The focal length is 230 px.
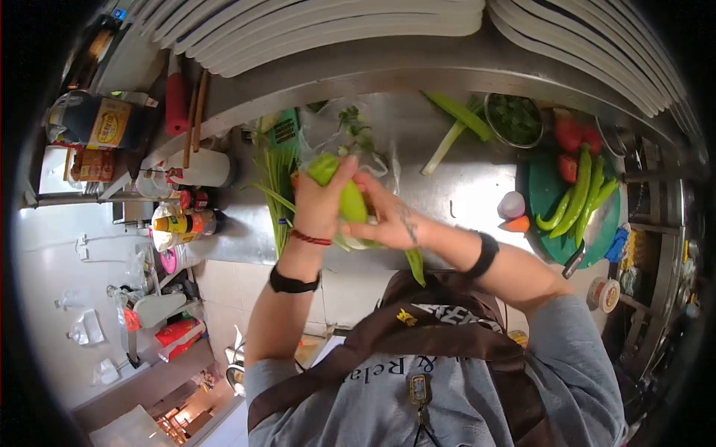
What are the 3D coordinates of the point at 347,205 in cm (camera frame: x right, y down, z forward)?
(-2.7, -3.8, 31.8)

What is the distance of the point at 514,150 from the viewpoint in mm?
503

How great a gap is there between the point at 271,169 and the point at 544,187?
744 mm

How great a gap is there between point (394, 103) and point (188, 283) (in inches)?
94.64

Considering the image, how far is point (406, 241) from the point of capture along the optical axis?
297mm

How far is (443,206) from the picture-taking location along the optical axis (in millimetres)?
556

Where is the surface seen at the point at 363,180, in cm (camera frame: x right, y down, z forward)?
(-0.5, -7.5, 32.5)

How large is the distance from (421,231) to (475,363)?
17.7 cm

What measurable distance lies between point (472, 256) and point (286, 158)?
0.547 m

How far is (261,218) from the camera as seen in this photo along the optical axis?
0.665m

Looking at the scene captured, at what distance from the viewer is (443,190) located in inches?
21.76

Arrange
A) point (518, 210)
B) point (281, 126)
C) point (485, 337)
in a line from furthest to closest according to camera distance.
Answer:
point (281, 126)
point (518, 210)
point (485, 337)

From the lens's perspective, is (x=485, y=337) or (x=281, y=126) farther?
(x=281, y=126)

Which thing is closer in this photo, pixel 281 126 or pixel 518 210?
pixel 518 210

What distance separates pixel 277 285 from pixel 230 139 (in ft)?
2.080

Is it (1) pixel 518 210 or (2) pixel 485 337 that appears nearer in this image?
(2) pixel 485 337

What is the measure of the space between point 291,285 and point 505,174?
570 millimetres

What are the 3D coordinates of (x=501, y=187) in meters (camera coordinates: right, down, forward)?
(0.355, -0.120, 0.523)

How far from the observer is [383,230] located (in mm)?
299

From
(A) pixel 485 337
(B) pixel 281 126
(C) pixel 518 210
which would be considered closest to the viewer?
(A) pixel 485 337

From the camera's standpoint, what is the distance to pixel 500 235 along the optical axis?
534 mm

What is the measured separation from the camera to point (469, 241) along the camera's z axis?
278mm

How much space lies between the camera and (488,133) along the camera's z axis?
490mm
